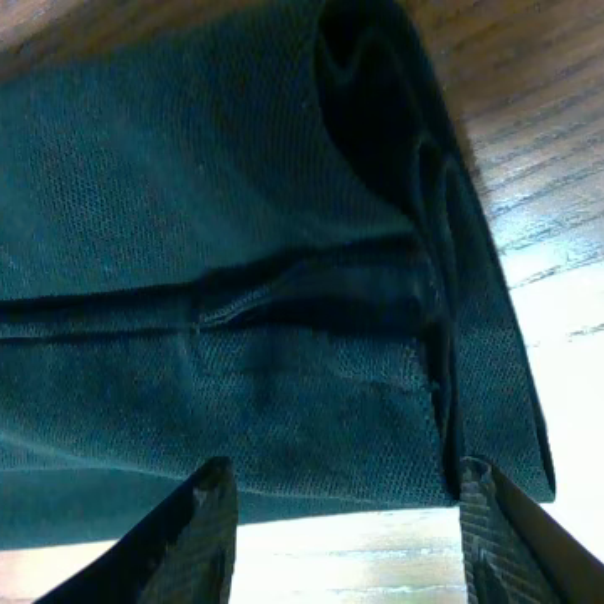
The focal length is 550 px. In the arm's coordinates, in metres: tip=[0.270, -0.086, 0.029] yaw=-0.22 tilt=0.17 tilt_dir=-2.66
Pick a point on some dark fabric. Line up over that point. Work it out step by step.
Dark fabric: pixel (160, 274)
Going straight down, the gripper lands at: (364, 391)
Gap right in the picture: about -0.048 m
Gap up in the picture: about 0.020 m
Picture right, in the arm's axes = (cos(yaw), sin(yaw)) = (cos(-0.22), sin(-0.22)) = (0.976, -0.218)
Picture up, in the arm's axes = (-sin(yaw), cos(yaw)) = (0.218, 0.976)
Move = gap right * picture right + gap up * picture up = -0.048 * (0.976, -0.218) + 0.020 * (0.218, 0.976) = (-0.042, 0.030) m
Goal = tip + move = (0.270, -0.086) + (-0.042, 0.030) = (0.228, -0.056) m
Length of the move = sqrt((-0.042)^2 + 0.030^2) = 0.052 m
Already lined up (within 0.02 m)? 0.052 >= 0.02, so no
